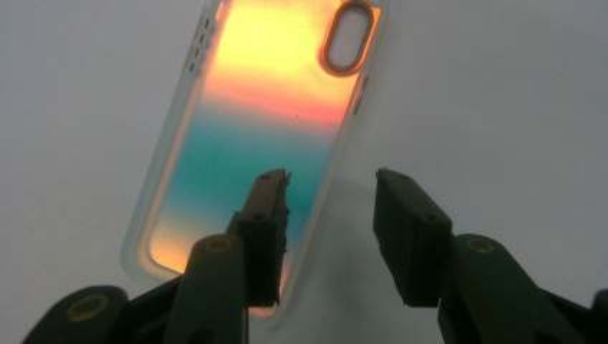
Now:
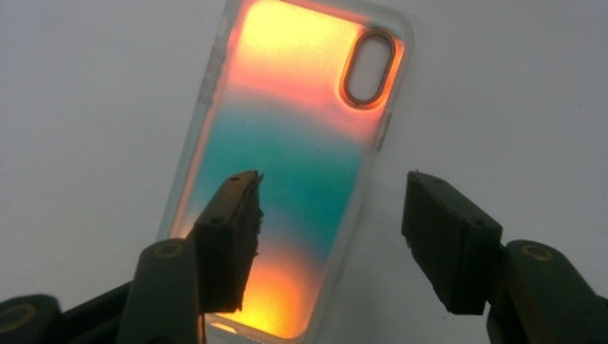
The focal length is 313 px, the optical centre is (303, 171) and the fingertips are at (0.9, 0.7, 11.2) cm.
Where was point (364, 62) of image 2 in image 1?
[344, 31]
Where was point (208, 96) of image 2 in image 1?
[196, 65]
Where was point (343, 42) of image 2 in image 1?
[324, 12]
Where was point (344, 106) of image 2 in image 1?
[324, 74]
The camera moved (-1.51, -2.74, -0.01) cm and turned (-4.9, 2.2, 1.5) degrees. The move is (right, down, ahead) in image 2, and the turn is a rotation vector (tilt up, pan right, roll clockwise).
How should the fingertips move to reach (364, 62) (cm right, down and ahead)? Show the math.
Same point in image 1: (344, 31)
Lens distortion: small
With the camera's turn undone = (344, 31) rotated by (4.9, -2.2, -1.5) degrees = (329, -3)
Disparity in y = -3 − 62 = -65 px
Pixels from centre = -3 − 171 = -174 px
Depth = (focal length × move down − pixels from centre × move ahead) / disparity = (313 × (-2.74) − (-174) × (-0.01)) / (-65) = (-857.62 − 1.74) / (-65) = -859.36 / (-65) = 13.2 cm
Right of the camera = (x − centre x) × depth / focal length = (364 − 303) × 13.2 / 313 = 2.6 cm
Down from the camera = (y − centre y) × depth / focal length = (62 − 171) × 13.2 / 313 = -4.6 cm
Offset = (right, down, depth) − fingertips = (2.6, -4.6, 13.2) − (0.9, 0.7, 11.2) = (1.7, -5.3, 2.0) cm
Between the fingers? no
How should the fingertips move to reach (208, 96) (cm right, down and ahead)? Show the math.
Same point in image 1: (196, 65)
Lens distortion: small
With the camera's turn undone = (196, 65) rotated by (4.9, -2.2, -1.5) degrees = (175, 36)
Disparity in y = 36 − 96 = -60 px
Pixels from centre = 36 − 171 = -135 px
Depth = (focal length × move down − pixels from centre × move ahead) / disparity = (313 × (-2.74) − (-135) × (-0.01)) / (-60) = (-857.62 − 1.35) / (-60) = -858.97 / (-60) = 14.3 cm
Right of the camera = (x − centre x) × depth / focal length = (208 − 303) × 14.3 / 313 = -4.3 cm
Down from the camera = (y − centre y) × depth / focal length = (96 − 171) × 14.3 / 313 = -3.4 cm
Offset = (right, down, depth) − fingertips = (-4.3, -3.4, 14.3) − (0.9, 0.7, 11.2) = (-5.2, -4.1, 3.1) cm
Between the fingers? no
